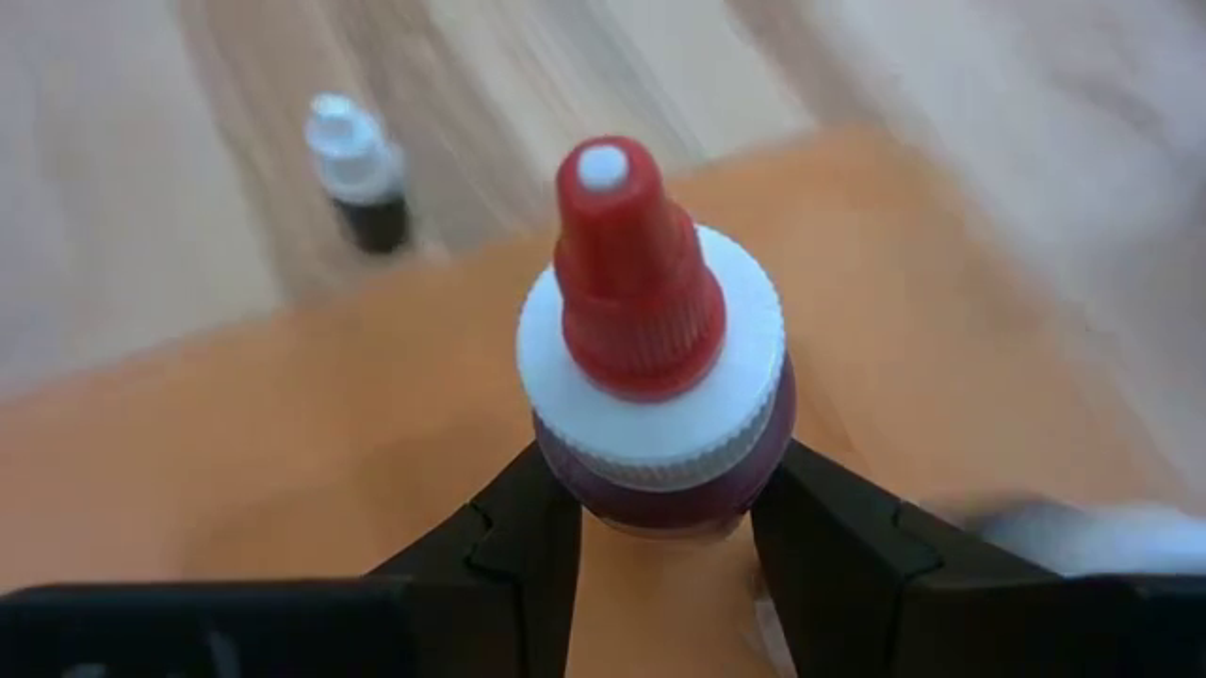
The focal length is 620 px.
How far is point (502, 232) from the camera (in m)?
0.180
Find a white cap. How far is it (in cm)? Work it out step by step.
Pixel: (358, 159)
Opposite edges: (336, 94), (372, 201)
Apparent size = sqrt((372 - 336)^2 + (201 - 94)^2) = 113 px
Real size: about 2.5 cm
Depth = focal length * real size / apparent size = 620 * 2.5 / 113 = 13.7 cm
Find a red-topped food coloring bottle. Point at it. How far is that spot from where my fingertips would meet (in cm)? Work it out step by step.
Where the fingertips would meet: at (665, 448), depth: about 10.9 cm
Red-topped food coloring bottle: at (654, 366), depth: about 6.2 cm
Ahead = object depth - fingertip depth = 6.2 - 10.9 = -4.7 cm
Right of the fingertips: about -0.6 cm
Down from the fingertips: about -1.6 cm
Distance = sqrt(ahead^2 + right^2 + down^2) = sqrt((-4.7)^2 + (-0.6)^2 + (-1.6)^2) = 5.0 cm
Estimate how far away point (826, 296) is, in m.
0.186
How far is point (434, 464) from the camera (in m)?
0.154
